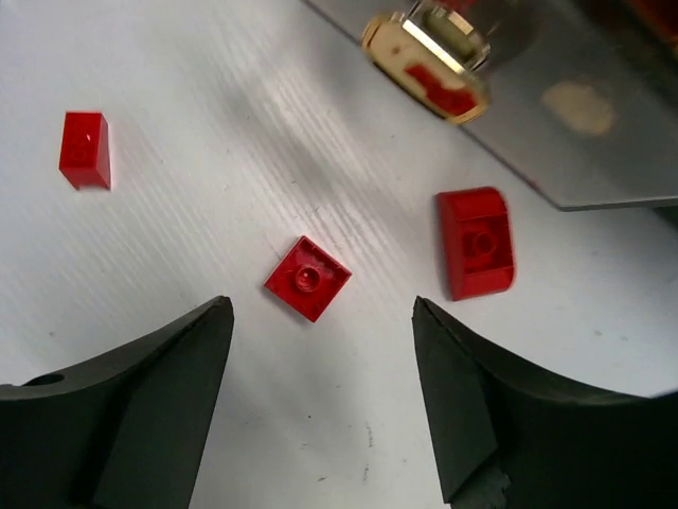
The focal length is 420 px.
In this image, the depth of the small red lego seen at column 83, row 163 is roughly 19.0 centimeters.
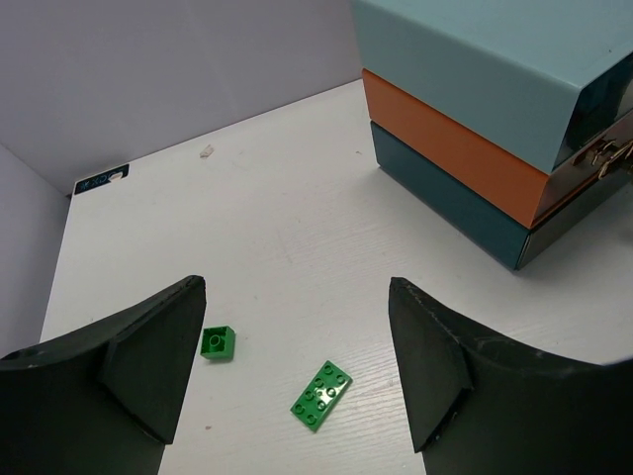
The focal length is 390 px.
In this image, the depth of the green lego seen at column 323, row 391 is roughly 39.6 centimeters.
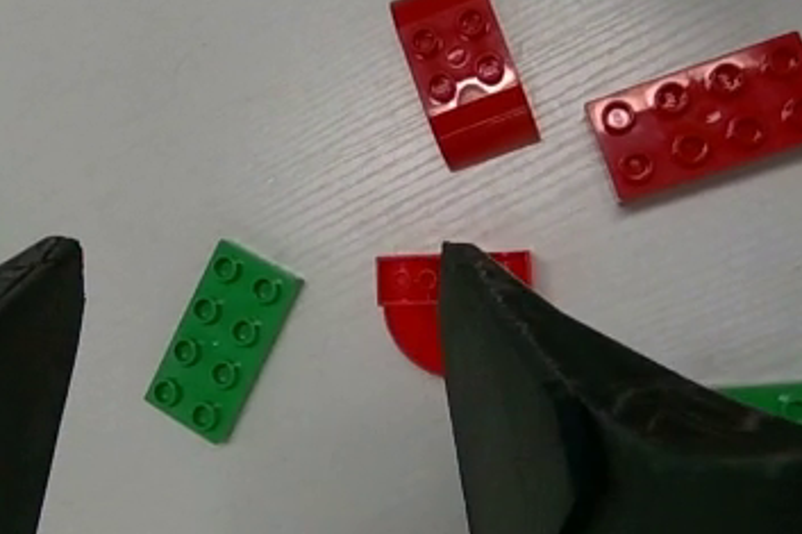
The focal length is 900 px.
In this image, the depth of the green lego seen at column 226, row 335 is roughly 30.8 centimeters.
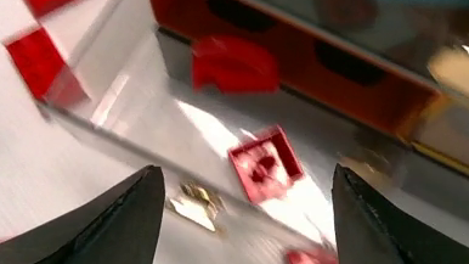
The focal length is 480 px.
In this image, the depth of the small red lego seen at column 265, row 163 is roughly 25.4 centimeters.
